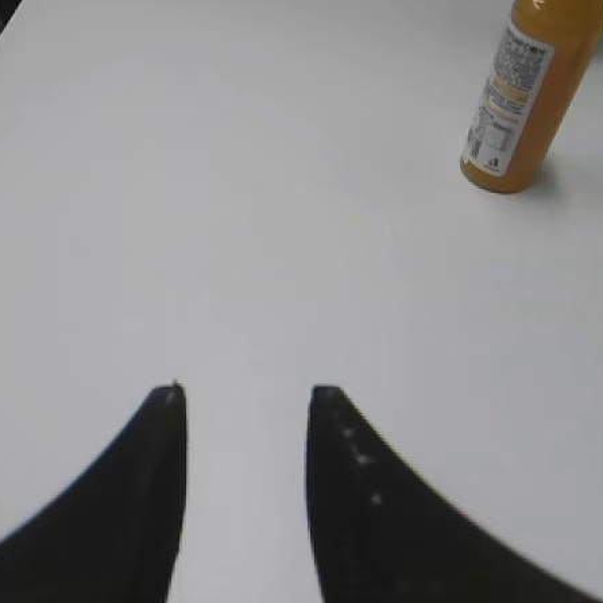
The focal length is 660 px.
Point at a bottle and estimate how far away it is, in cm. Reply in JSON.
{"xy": [559, 19], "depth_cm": 37.5}
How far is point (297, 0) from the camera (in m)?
0.655
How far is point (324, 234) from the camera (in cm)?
45.8
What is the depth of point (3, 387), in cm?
39.1
